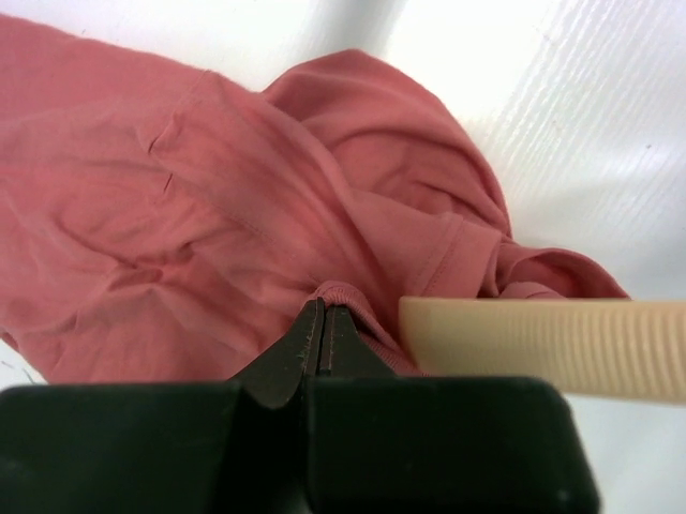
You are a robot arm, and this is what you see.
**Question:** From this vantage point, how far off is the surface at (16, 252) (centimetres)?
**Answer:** 22.3 centimetres, roughly.

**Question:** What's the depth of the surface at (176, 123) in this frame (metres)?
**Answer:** Its depth is about 0.202 metres.

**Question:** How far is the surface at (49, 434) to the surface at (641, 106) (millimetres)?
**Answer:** approx 252 millimetres

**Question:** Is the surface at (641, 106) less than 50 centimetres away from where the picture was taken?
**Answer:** Yes.

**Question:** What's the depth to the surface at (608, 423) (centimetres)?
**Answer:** Close to 24.7 centimetres.

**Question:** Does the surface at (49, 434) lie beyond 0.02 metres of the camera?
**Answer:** Yes.

